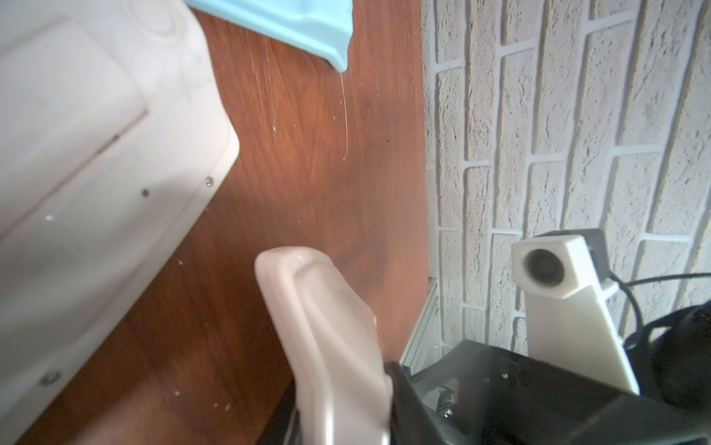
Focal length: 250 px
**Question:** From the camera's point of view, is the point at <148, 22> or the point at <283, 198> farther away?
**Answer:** The point at <283, 198>.

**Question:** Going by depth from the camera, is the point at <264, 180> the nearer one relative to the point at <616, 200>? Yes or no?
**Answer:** Yes.

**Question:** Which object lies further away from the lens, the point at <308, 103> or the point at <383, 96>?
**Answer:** The point at <383, 96>.

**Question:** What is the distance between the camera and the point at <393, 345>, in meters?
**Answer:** Around 0.316 meters.

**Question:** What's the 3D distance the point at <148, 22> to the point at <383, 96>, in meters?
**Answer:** Around 0.211 meters.

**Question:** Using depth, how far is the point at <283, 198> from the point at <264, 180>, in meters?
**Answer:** Around 0.016 meters.

